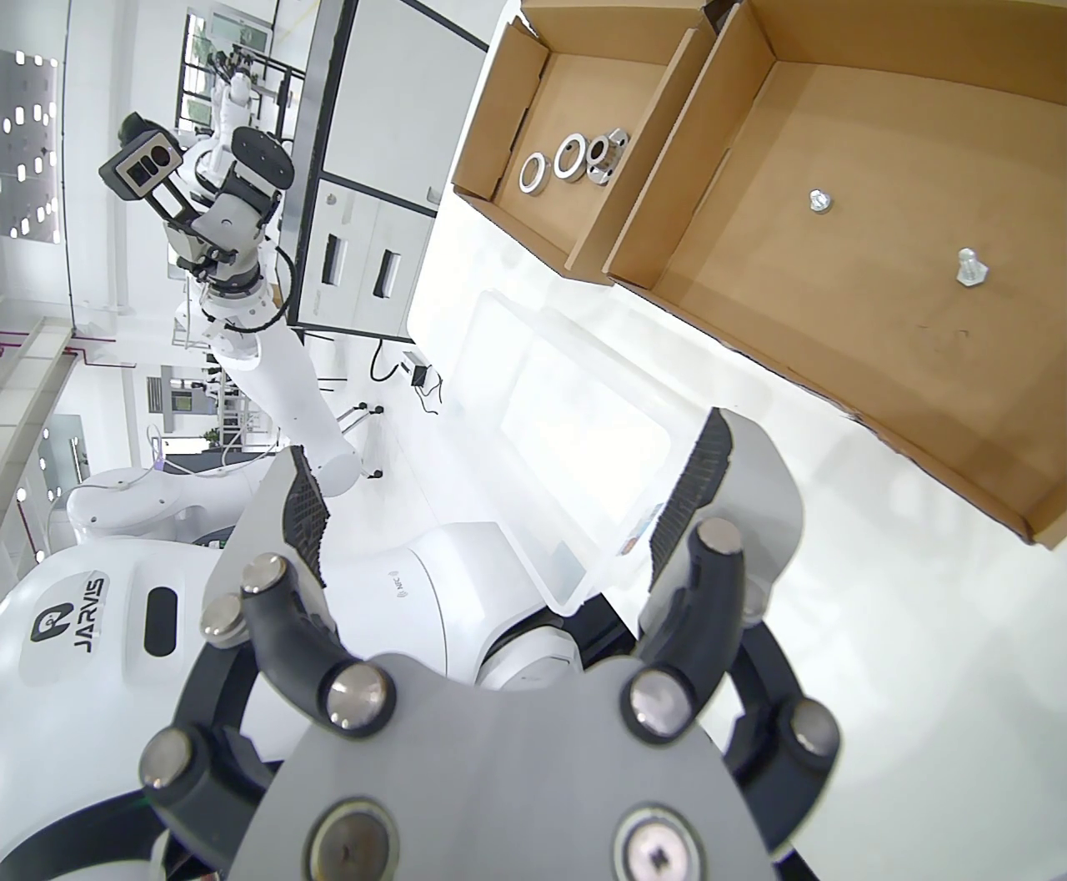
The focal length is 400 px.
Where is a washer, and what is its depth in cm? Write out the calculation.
Pixel: (572, 151)
Edges: (568, 182), (572, 134)
Size in pixels = √((572 − 568)² + (182 − 134)²) = 48 px
Actual size ≈ 5.7 cm
Distance from the camera = focal length × actual size / size in pixels = 400 × 5.7 / 48 = 47.5 cm
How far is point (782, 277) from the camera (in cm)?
29.3
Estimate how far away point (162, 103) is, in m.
3.995
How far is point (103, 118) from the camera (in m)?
3.804
